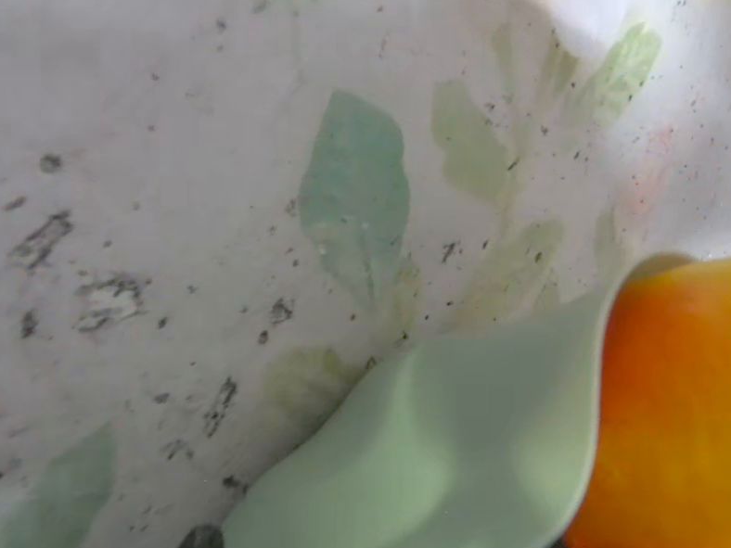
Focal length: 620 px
Prompt: For my depth test, please say which of the spot at pixel [569, 100] and the spot at pixel [160, 217] is the farther object.
A. the spot at pixel [160, 217]
B. the spot at pixel [569, 100]
Response: B

Prompt: Quick one: depth of the spot at pixel [109, 326]?
A. 58 mm
B. 195 mm
C. 106 mm
D. 356 mm
Response: C

Prompt: What's the camera depth reading for the spot at pixel [440, 295]?
A. 38 mm
B. 373 mm
C. 174 mm
D. 81 mm
Response: C

Prompt: Looking at this photo, would you say the spot at pixel [250, 130] is nearer to the camera than the spot at pixel [504, 90]?
A. Yes
B. No
Response: A

Prompt: Straight-line distance, the spot at pixel [343, 13] to the spot at pixel [109, 326]?
A. 14 mm
B. 30 mm
C. 66 mm
D. 6 mm
Response: C

